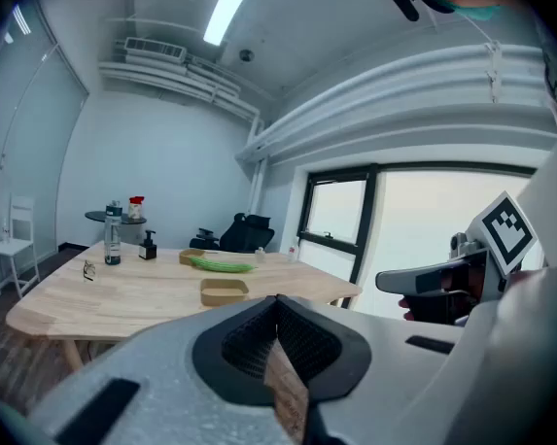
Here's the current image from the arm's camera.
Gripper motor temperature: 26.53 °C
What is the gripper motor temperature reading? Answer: 26.53 °C
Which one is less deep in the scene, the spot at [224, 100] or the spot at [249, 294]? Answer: spot at [249, 294]
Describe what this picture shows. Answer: A wide-angle view from a gripper looks across a room with a light wooden table holding bottles, tan trays and a long green object, with a window to the right and pipes along the walls.
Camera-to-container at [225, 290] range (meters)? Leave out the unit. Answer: 0.49
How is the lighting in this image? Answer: The room is brightly lit, with a ceiling light on and a pale, bright window.
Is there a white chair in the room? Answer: Yes, a white chair stands at the left side of the room.
